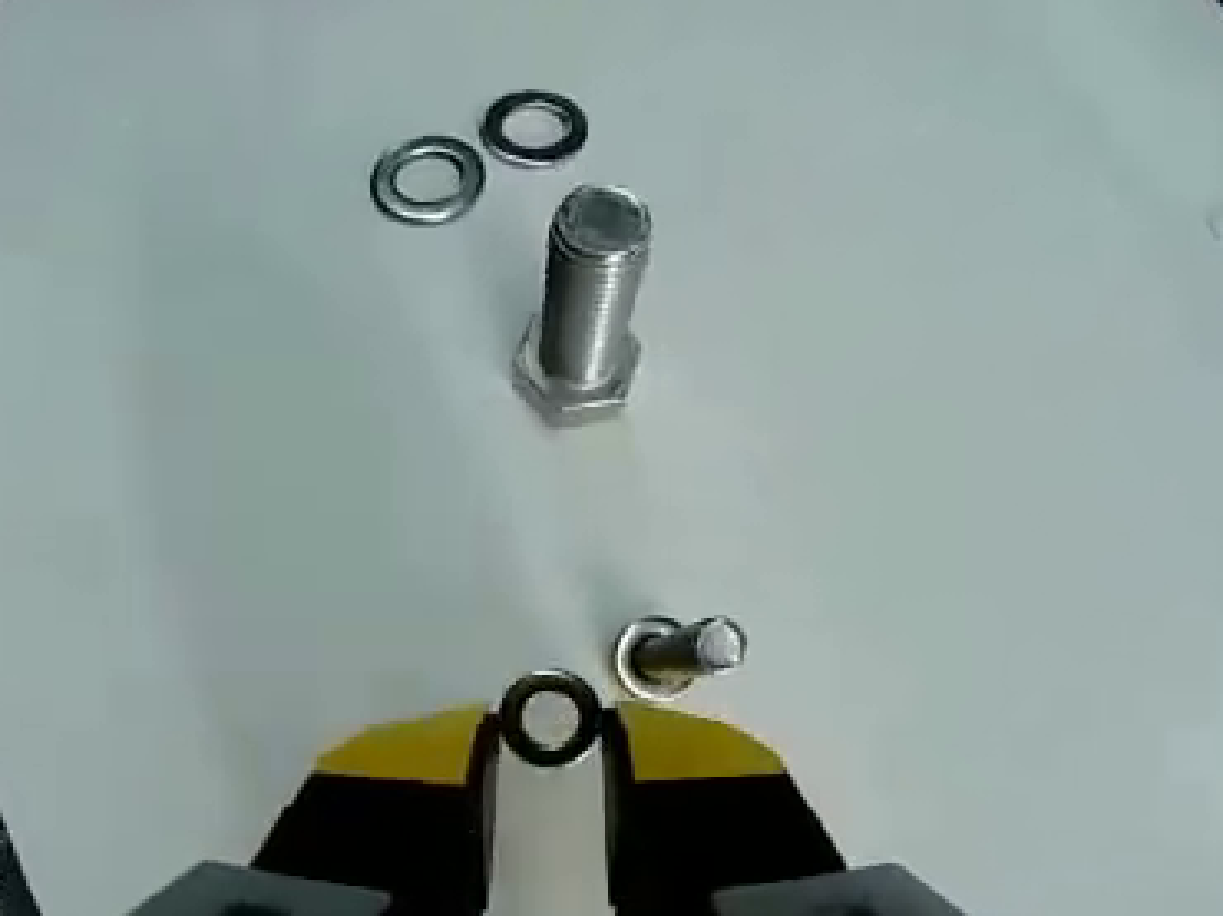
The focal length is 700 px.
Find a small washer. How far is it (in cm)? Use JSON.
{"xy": [510, 107], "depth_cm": 22.0}
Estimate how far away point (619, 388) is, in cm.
17.0
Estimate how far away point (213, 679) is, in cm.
14.8
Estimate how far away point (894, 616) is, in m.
0.16
